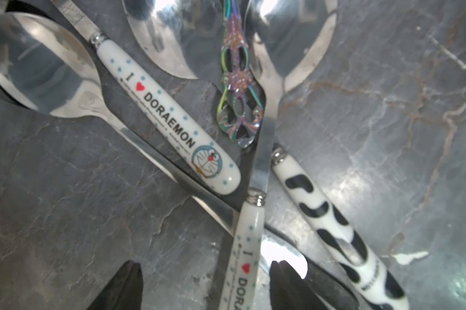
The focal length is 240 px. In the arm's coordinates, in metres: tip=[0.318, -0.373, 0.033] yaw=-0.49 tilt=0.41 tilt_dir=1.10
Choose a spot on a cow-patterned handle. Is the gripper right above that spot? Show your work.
Cow-patterned handle: at (338, 236)
Spot straight below the gripper: (206, 238)
Error right in the image ~ 0.058 m
Error up in the image ~ 0.007 m
Image right, in the arm's axes = (cos(yaw), sin(yaw)) = (cos(-0.49), sin(-0.49)) = (0.882, -0.471)
Image up, in the arm's axes = (-sin(yaw), cos(yaw)) = (0.471, 0.882)
Move = error right * image right + error up * image up = 0.058 * (0.882, -0.471) + 0.007 * (0.471, 0.882) = (0.054, -0.021) m
Goal = tip + move = (0.318, -0.373) + (0.054, -0.021) = (0.372, -0.394) m
Length of the move = sqrt(0.054**2 + (-0.021)**2) = 0.058 m
Lined up (within 0.02 m)? 0.058 >= 0.02, so no
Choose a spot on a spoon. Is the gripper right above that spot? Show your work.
Spoon: at (240, 275)
Spot straight below the gripper: (206, 238)
Error right in the image ~ 0.015 m
Error up in the image ~ -0.008 m
Image right, in the arm's axes = (cos(yaw), sin(yaw)) = (cos(-0.49), sin(-0.49)) = (0.882, -0.471)
Image up, in the arm's axes = (-sin(yaw), cos(yaw)) = (0.471, 0.882)
Move = error right * image right + error up * image up = 0.015 * (0.882, -0.471) + (-0.008) * (0.471, 0.882) = (0.009, -0.014) m
Goal = tip + move = (0.318, -0.373) + (0.009, -0.014) = (0.327, -0.387) m
Length of the move = sqrt(0.009**2 + (-0.014)**2) = 0.017 m
Lined up (within 0.02 m)? 0.017 < 0.02, so yes
